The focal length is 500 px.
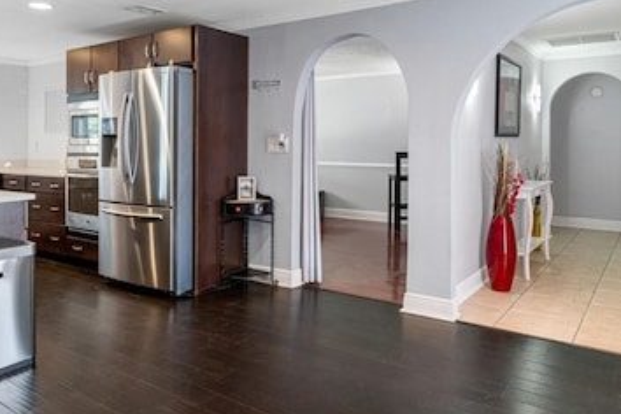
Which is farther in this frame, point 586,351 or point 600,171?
point 600,171

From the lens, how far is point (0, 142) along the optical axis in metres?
6.65

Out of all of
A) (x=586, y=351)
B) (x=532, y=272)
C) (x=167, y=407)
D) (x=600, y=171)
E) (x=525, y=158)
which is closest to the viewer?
(x=167, y=407)

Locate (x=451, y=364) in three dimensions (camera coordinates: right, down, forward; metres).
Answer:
(0.82, 0.89, 3.09)

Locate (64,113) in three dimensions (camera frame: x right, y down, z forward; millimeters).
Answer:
(-3245, -1251, 6417)

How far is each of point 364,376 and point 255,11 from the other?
3.05 metres

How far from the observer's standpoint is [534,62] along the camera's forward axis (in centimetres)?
651

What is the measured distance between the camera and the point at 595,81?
7.40 m

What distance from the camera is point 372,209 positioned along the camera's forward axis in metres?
8.71

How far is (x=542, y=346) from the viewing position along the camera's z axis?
3.37m

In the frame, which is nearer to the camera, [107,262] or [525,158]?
[107,262]

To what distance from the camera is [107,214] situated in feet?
14.9

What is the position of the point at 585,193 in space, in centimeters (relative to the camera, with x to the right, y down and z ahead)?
(407, -24, 763)

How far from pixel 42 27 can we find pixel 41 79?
6.98 feet

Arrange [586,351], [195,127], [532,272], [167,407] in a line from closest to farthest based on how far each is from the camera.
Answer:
[167,407]
[586,351]
[195,127]
[532,272]

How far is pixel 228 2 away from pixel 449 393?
127 inches

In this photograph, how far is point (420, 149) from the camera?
3822 mm

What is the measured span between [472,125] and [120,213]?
324 cm

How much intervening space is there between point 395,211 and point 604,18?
366 cm

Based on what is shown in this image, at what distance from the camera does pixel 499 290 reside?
4576 mm

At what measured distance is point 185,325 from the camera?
3.66 metres

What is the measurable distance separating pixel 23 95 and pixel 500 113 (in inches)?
246

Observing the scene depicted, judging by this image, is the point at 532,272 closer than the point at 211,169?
No
